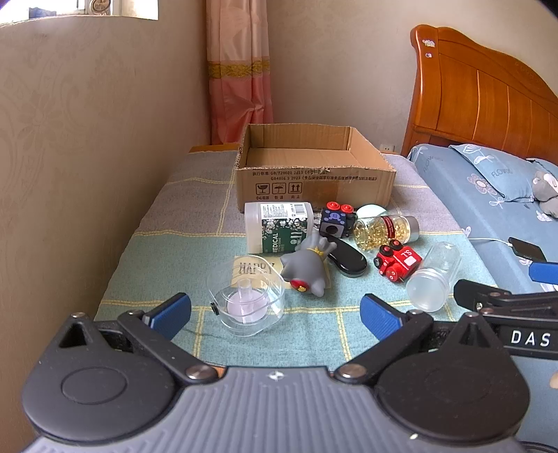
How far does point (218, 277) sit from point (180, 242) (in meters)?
0.090

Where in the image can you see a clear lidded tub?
(246, 299)

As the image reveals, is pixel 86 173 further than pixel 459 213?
No

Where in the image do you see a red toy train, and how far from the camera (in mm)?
(398, 261), 295 mm

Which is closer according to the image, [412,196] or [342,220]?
[342,220]

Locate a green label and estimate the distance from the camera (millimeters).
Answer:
[276,226], 307 millimeters

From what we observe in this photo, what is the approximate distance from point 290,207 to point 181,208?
0.199 metres

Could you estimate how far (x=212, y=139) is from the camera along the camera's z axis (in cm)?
98.5

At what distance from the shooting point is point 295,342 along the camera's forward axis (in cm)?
24.5

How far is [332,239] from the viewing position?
0.347 meters

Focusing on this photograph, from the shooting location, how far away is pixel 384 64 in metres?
0.974

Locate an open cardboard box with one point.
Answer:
[316,184]

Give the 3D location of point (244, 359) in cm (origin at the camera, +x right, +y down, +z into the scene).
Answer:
(-3.1, 12.1, 22.9)

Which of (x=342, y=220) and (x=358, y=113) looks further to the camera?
(x=358, y=113)

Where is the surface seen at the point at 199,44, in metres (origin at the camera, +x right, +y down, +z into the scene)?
(-0.262, -0.649, 0.683)

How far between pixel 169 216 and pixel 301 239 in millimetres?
219

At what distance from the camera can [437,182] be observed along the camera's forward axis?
0.851m

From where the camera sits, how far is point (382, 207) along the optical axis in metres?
0.395

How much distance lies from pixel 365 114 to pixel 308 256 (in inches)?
45.49

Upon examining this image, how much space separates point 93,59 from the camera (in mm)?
251

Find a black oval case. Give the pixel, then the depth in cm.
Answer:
(349, 259), 31.9 cm

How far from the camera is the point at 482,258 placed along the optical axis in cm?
58.3
